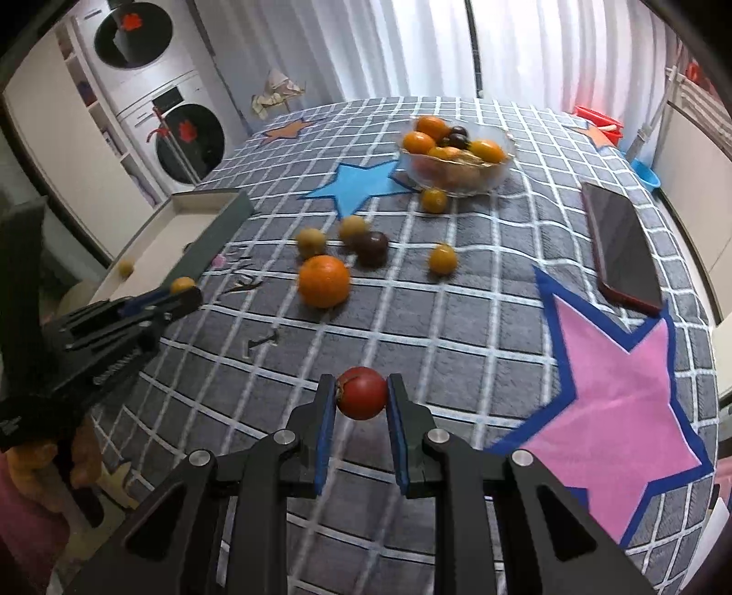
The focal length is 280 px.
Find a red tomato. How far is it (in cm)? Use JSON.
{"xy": [362, 395], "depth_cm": 10.5}
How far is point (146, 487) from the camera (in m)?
0.148
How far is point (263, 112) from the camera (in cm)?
120.0
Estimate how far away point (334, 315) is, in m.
0.202
